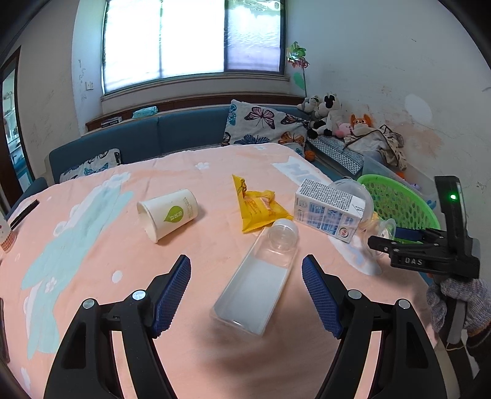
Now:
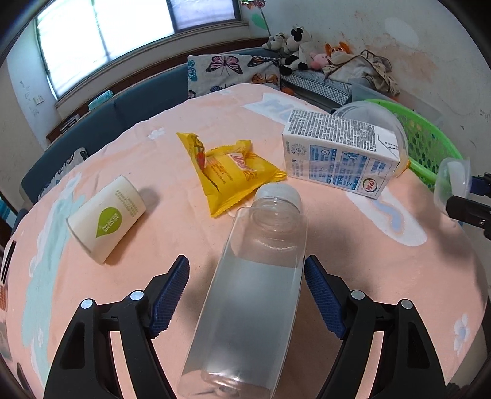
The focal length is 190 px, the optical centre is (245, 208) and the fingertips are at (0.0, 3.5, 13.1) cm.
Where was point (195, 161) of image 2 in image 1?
[241, 196]
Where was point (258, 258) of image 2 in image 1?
[267, 260]
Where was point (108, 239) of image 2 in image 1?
[169, 226]
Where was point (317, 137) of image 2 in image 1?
[315, 198]
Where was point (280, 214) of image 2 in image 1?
[285, 237]
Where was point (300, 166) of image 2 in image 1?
[302, 214]
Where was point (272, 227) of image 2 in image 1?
[278, 245]
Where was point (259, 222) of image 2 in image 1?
[272, 240]
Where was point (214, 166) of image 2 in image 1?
[249, 202]
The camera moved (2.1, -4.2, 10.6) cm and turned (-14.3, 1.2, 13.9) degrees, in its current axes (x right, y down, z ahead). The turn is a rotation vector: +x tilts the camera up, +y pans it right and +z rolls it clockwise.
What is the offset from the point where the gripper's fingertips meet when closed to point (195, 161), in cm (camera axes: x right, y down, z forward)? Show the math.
Match in image 1: (241, 196)
Lens distortion: small
Corrected for the turn = (241, 196) rotated by (14.3, -1.2, -13.9) degrees = (228, 149)
Shift in x = 228 − 195 = 33 px
Pixels from centre = 228 − 245 = -17 px
Depth = (focal length × move right − pixels from centre × move ahead) / shift = (190 × 2.1 − (-17) × 10.6) / 33 = (399 − (-180.2)) / 33 = 579.2 / 33 = 17.6 cm
Right of the camera ≈ -4.8 cm
Down from the camera ≈ -4.6 cm
Offset = (right, down, depth) − fingertips = (-4.8, -4.6, 17.6) − (0.0, 3.5, 13.1) = (-4.8, -8.1, 4.5) cm
Between the fingers? no
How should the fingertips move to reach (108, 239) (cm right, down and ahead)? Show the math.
Match in image 1: (169, 226)
Lens distortion: too large to triangulate
Depth by eye ≈ 14.6 cm
Right of the camera ≈ -13.2 cm
Down from the camera ≈ 3.0 cm
Offset = (right, down, depth) − fingertips = (-13.2, 3.0, 14.6) − (0.0, 3.5, 13.1) = (-13.2, -0.5, 1.5) cm
Between the fingers? no
